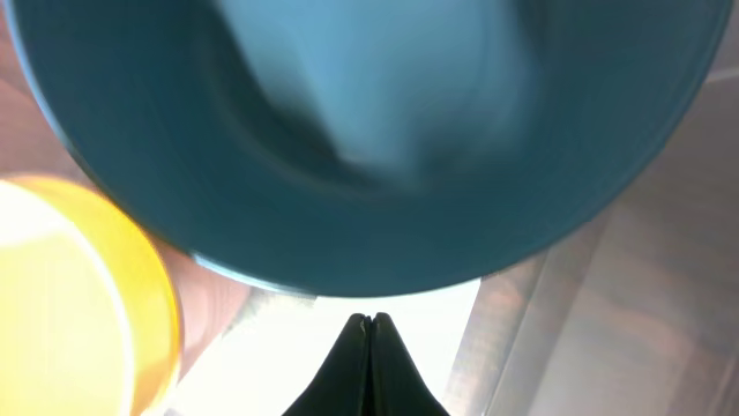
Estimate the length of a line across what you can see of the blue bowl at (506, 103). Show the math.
Actual size ≈ 14.1 cm
Edge pixels: (68, 147), (661, 147)
Size in pixels = 661 - 68 = 593 px
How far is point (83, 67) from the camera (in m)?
0.101
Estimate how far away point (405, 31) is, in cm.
15.1
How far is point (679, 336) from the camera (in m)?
0.180
